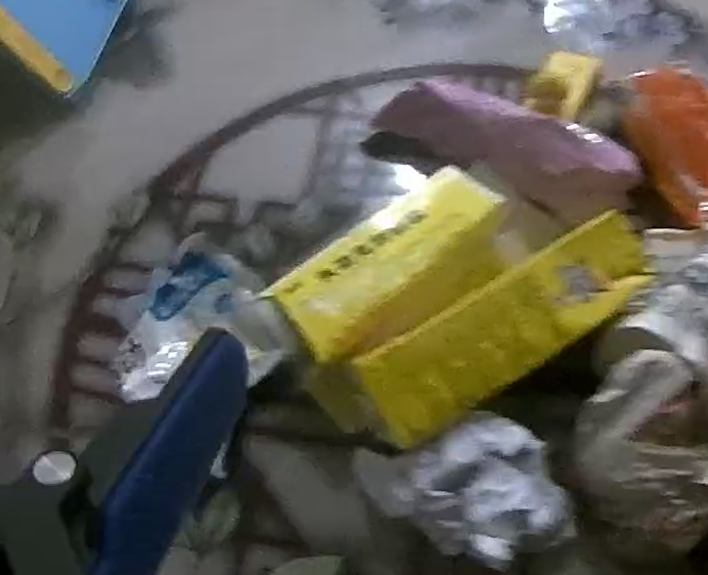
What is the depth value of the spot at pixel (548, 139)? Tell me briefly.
Close to 28.3 cm.

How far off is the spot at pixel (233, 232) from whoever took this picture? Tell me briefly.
About 34.5 cm from the camera.

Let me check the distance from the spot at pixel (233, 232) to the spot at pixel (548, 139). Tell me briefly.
Just about 17.6 cm.

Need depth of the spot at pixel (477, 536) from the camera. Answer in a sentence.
It's about 22.0 cm away.

